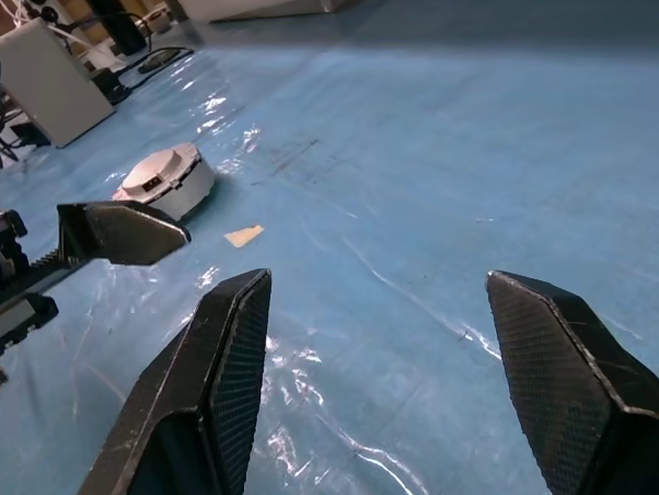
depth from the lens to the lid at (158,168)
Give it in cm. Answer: 37.3 centimetres.
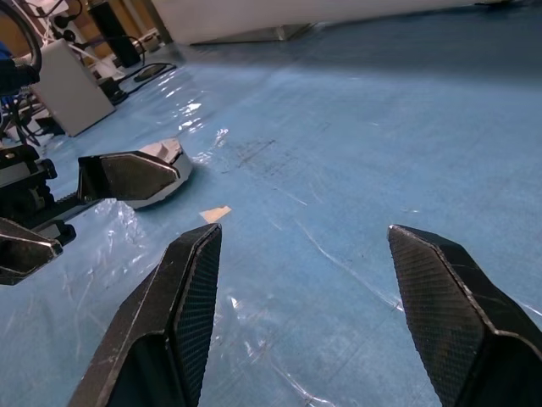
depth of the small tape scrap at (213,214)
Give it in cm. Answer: 31.9 centimetres.
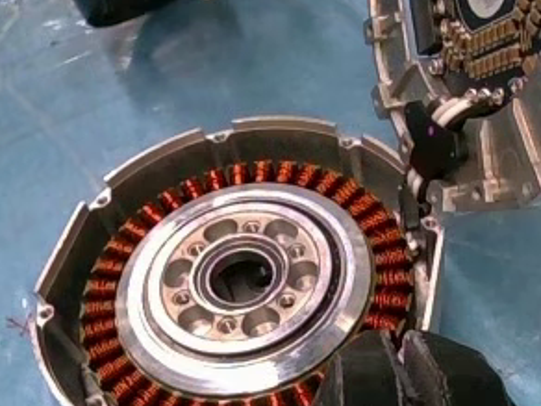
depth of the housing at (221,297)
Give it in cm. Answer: 17.1 centimetres.
